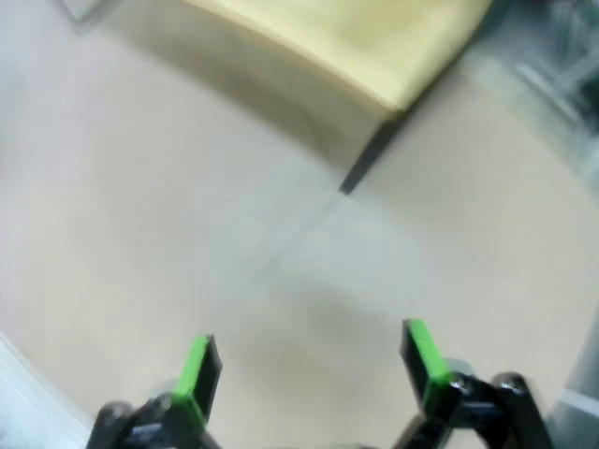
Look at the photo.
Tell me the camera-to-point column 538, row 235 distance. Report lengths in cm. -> 30.3 cm.
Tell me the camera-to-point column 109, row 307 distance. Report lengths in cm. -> 34.2 cm.
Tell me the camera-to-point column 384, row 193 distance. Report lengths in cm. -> 32.8 cm.
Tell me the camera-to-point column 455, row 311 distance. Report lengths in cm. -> 30.8 cm.
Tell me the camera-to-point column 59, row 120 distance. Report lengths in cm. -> 37.4 cm.
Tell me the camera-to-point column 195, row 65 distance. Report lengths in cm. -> 35.6 cm.
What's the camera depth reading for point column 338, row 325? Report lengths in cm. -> 31.8 cm.
